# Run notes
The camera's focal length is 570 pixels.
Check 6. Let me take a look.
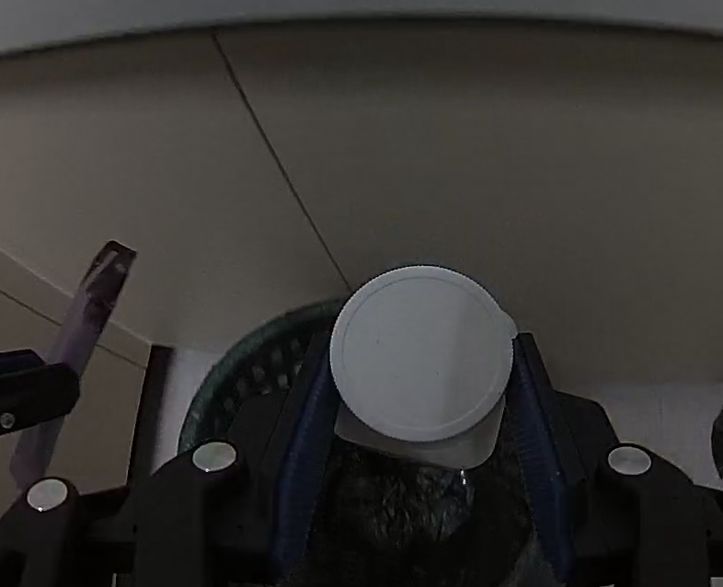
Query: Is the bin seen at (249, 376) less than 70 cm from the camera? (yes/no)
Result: yes
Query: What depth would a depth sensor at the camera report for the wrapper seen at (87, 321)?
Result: The wrapper seen at (87, 321) sits about 18.9 cm away.
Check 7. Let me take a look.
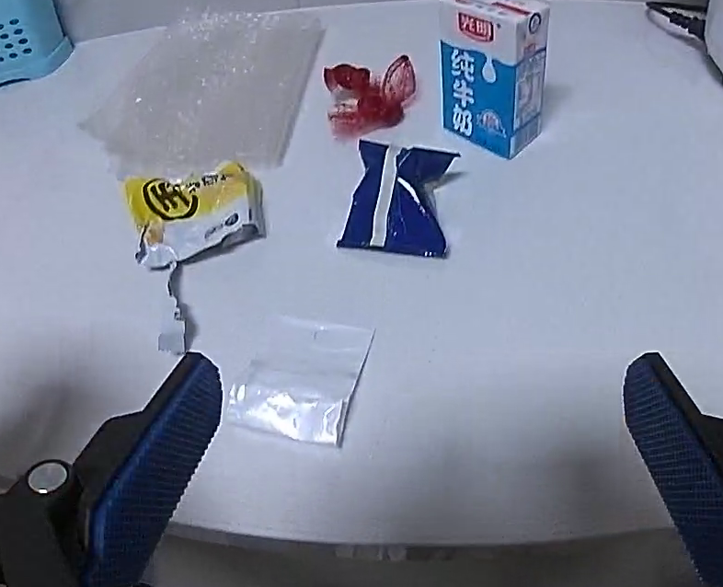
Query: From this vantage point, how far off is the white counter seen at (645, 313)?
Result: Maybe 29.1 cm.
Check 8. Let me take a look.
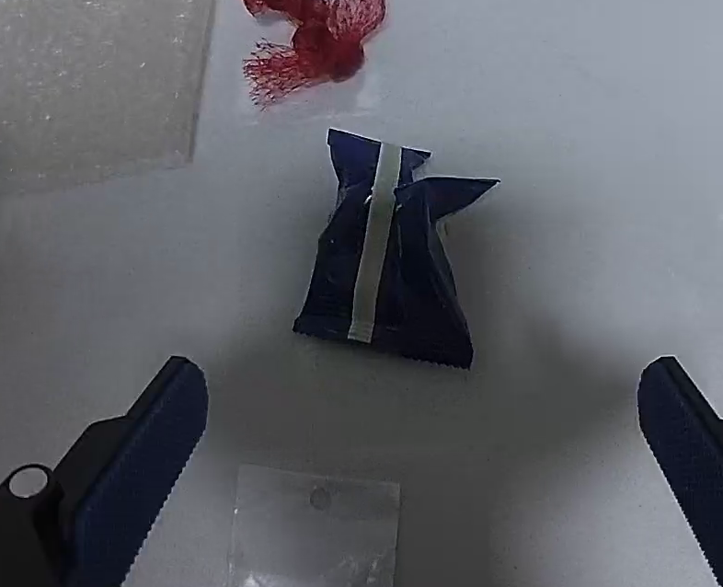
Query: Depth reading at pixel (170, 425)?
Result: Roughly 10.3 cm from the viewpoint.
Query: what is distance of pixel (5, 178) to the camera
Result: Around 25.7 cm.
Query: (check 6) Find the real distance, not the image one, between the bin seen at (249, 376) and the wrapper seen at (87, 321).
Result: Just about 27.7 cm.
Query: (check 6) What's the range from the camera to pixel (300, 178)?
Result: I'd estimate 32.0 cm.
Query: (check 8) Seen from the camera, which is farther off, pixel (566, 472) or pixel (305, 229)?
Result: Pixel (305, 229) is deeper.
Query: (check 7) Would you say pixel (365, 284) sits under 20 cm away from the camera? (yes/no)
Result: no
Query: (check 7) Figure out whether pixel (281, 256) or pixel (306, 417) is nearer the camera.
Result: Pixel (306, 417) is nearer the lens.
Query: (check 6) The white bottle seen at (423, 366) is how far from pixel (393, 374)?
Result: They're about 0.6 cm apart.
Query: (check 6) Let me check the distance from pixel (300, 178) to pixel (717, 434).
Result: Around 81.7 cm.
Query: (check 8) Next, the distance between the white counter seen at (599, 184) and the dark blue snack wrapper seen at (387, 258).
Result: The distance is about 10.8 cm.
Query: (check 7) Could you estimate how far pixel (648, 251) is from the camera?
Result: 31.6 cm.
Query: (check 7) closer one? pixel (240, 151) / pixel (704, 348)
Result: I'd say pixel (704, 348).
